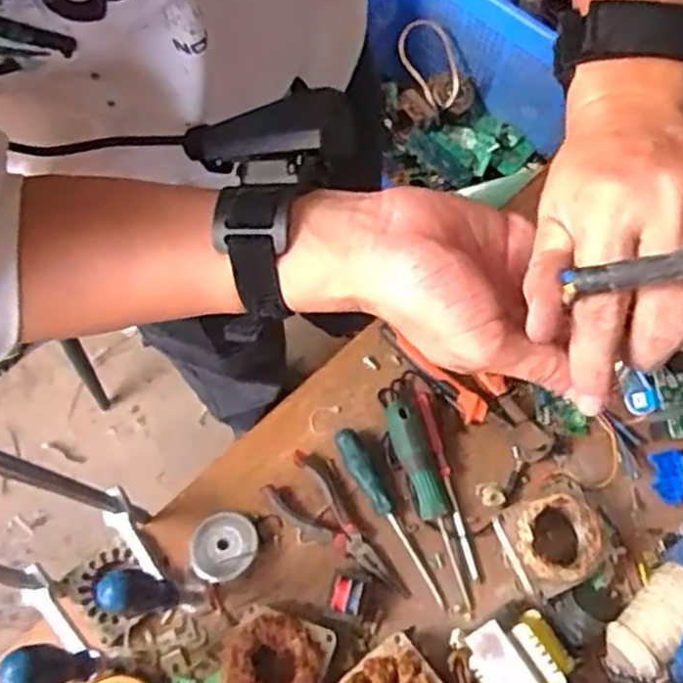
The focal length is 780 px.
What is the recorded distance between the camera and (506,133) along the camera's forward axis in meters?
1.529

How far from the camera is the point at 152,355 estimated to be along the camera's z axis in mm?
1544

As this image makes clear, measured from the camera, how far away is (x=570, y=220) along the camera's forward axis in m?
0.301

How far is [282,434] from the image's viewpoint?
2.464 feet

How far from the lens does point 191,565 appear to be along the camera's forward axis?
702mm

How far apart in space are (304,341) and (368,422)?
2.393 ft

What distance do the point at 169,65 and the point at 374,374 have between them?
0.450 m

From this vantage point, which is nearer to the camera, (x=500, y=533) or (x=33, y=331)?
(x=33, y=331)

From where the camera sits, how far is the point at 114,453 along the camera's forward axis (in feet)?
4.764

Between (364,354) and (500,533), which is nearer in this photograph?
(500,533)

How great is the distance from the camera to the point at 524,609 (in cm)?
68.2

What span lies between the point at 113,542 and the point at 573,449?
437 mm

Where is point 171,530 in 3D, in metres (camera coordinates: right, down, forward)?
(-0.155, 0.173, 0.714)

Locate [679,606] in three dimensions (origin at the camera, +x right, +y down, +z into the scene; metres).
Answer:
(0.270, 0.211, 0.619)

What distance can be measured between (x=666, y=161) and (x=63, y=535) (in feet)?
4.505

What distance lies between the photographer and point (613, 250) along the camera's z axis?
0.278 meters

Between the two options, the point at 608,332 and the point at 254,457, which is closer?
the point at 608,332

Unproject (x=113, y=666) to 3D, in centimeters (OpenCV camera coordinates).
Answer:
(-19.4, 27.7, 66.7)

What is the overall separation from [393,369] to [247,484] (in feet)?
0.595

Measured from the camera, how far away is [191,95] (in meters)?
0.386

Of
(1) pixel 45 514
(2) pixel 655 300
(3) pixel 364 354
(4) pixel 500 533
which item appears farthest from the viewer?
(1) pixel 45 514

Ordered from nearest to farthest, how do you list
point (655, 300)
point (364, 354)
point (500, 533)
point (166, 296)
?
point (655, 300) → point (166, 296) → point (500, 533) → point (364, 354)

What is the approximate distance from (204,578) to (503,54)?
115.0 centimetres
